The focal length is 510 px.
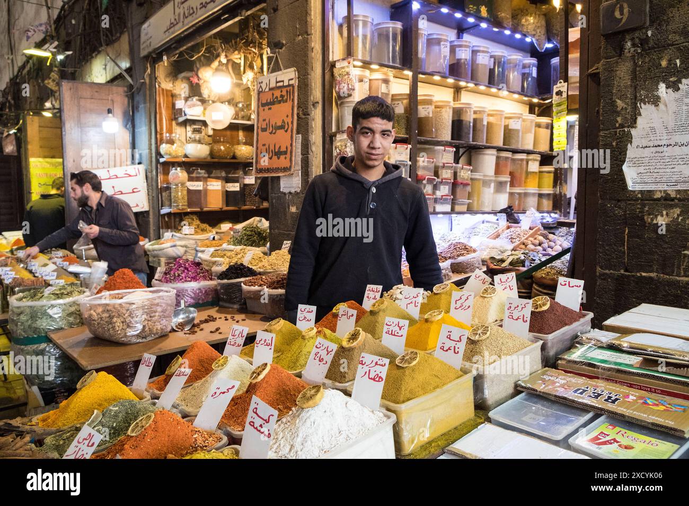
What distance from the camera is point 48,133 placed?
30.4 feet

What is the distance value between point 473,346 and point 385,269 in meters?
1.05

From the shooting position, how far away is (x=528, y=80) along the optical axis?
4.97 meters

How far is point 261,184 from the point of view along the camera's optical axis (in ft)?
13.9

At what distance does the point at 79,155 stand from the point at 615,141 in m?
5.62

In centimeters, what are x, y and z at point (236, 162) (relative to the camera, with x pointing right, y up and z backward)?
(-138, 115, -643)

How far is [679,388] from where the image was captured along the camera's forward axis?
122cm

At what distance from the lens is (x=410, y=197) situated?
7.84ft

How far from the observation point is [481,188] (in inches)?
184

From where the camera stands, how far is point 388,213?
235 cm

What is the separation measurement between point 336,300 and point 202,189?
4.20 m

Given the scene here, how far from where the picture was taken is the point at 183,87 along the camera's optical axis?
6.11 meters

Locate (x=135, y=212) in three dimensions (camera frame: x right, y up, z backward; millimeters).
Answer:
(-2553, 495, -6184)

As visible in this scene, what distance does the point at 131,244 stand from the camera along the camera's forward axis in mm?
4023

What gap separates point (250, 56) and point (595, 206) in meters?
4.54

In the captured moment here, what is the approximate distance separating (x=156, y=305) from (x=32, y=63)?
10406 mm

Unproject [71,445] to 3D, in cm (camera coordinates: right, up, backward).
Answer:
(-58, -41, -107)

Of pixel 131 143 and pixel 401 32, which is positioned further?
pixel 131 143

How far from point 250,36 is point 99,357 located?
4404mm

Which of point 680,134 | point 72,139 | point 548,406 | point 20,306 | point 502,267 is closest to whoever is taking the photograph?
point 548,406

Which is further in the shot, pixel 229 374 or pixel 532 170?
pixel 532 170

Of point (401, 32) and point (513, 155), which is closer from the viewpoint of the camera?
point (401, 32)

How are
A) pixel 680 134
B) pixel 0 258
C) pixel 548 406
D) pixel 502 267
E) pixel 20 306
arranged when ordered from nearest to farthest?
pixel 548 406, pixel 680 134, pixel 20 306, pixel 502 267, pixel 0 258
